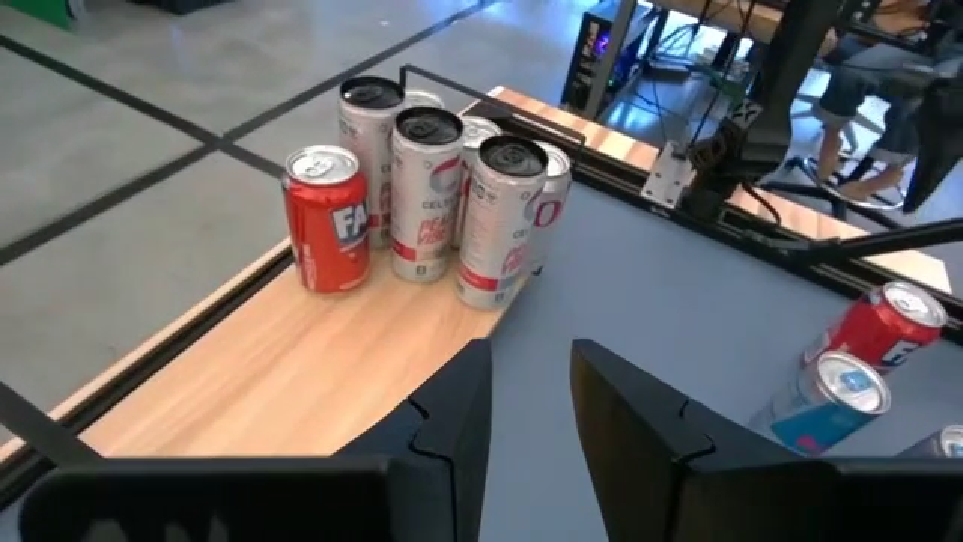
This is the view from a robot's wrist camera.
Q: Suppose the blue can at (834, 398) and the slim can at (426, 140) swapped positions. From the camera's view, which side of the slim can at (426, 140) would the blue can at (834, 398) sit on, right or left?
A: Left.
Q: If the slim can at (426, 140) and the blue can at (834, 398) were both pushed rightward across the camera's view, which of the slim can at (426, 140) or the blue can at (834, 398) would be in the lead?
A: The blue can.
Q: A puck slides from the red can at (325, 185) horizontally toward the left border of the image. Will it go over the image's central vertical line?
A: No.
